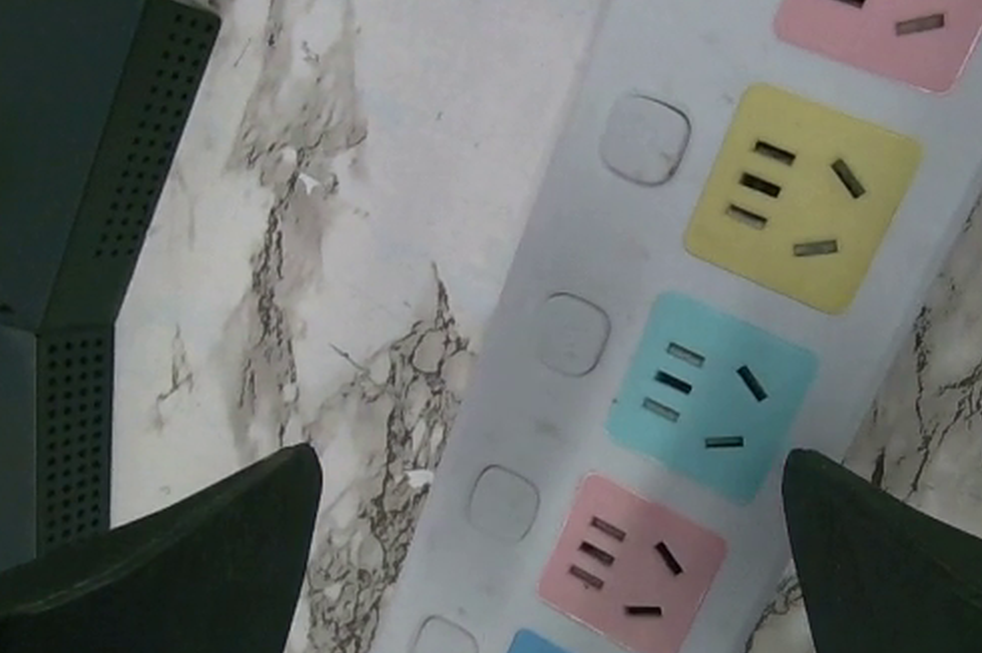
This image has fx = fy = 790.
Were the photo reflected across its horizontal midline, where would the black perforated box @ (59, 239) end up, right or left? left
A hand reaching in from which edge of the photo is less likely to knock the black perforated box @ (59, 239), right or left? right
